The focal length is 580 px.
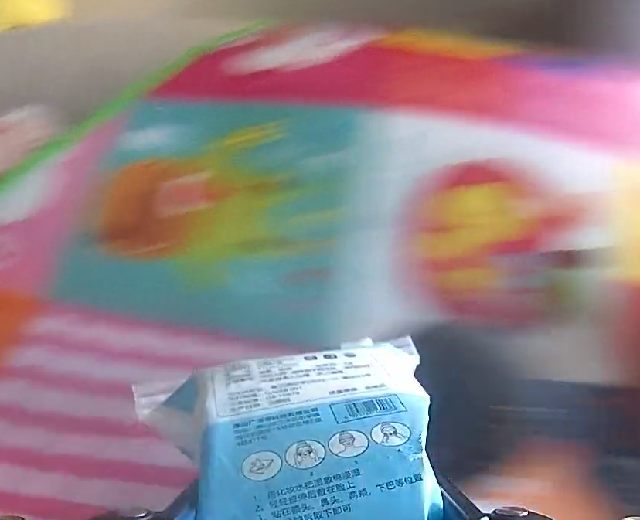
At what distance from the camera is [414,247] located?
15.69 inches

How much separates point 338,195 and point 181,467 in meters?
0.230

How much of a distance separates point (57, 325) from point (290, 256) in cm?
16.1

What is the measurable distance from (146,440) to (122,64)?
87.6 cm

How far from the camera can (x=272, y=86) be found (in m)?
0.451

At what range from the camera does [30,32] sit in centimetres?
97.3

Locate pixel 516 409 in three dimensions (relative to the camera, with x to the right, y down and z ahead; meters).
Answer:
(0.116, 0.085, 0.317)

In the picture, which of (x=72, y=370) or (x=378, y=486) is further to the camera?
(x=72, y=370)

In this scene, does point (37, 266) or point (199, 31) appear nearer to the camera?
point (37, 266)

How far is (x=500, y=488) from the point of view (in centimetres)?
25.2

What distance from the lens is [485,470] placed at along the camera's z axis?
0.868 ft

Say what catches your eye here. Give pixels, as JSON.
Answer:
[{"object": "blue plastic packet", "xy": [316, 453]}]

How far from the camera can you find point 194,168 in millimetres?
420

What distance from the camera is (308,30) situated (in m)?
0.513

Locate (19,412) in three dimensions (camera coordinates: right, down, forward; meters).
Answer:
(-0.159, 0.076, 0.267)

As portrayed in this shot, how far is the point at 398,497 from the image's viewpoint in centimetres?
10.1

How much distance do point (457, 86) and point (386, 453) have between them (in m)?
0.393
